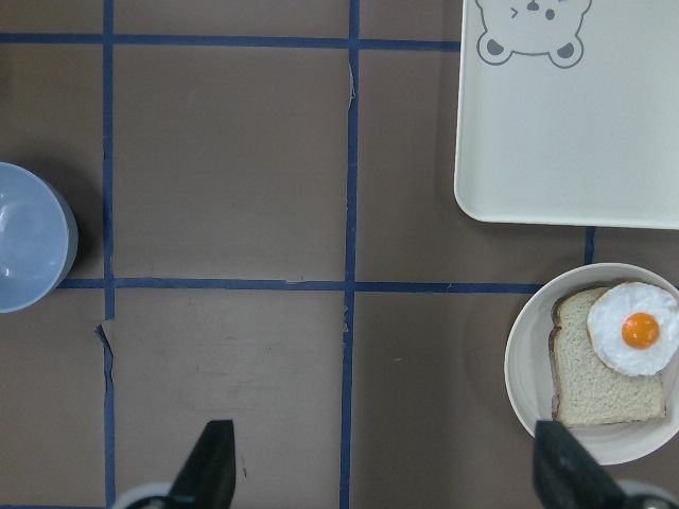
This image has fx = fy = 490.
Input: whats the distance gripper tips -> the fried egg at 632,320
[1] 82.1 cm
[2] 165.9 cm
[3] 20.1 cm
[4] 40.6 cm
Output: [4]
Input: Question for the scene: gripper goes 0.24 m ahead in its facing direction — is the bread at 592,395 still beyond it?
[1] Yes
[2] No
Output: [1]
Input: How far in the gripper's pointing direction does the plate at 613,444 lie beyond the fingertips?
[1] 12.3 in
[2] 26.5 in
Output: [1]
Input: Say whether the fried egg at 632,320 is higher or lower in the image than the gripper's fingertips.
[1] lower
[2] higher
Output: [2]
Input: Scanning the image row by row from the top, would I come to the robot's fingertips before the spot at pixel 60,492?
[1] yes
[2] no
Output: [1]
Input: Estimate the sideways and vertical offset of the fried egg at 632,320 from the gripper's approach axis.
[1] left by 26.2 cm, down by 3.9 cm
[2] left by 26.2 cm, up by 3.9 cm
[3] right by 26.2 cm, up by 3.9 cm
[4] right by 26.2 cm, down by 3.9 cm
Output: [4]
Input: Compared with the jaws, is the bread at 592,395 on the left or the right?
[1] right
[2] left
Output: [1]
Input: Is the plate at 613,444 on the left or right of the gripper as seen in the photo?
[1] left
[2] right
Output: [2]
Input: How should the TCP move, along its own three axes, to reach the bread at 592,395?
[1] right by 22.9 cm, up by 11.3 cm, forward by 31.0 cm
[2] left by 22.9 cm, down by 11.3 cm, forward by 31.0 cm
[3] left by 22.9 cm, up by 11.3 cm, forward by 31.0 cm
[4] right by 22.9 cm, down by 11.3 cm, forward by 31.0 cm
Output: [4]
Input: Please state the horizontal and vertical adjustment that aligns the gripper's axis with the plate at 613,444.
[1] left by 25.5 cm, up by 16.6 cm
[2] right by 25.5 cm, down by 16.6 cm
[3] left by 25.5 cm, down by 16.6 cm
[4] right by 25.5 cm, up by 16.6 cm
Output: [2]
